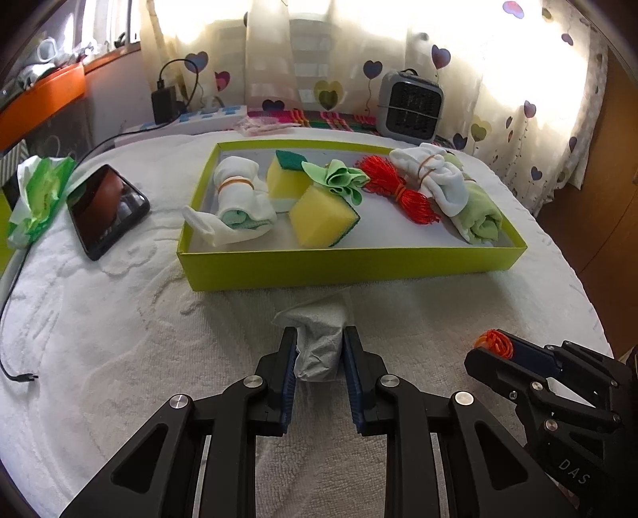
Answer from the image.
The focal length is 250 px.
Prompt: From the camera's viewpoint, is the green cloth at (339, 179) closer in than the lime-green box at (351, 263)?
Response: No.

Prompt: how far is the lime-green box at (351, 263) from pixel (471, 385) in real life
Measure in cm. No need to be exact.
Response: 11cm.

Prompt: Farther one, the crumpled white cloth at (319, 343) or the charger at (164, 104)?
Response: The charger.

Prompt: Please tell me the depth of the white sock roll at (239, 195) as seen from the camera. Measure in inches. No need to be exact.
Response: 6in.

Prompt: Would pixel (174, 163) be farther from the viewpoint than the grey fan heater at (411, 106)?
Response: No.

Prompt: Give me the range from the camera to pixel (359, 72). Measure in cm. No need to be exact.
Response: 37cm.

